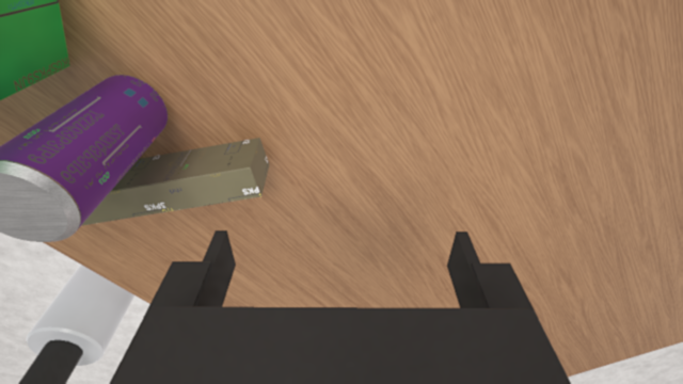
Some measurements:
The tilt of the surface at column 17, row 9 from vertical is 0°.
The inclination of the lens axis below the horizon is 54°.
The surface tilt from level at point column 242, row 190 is 0°.
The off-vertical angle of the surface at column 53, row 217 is 90°.
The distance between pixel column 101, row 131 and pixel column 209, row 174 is 3.0 inches.
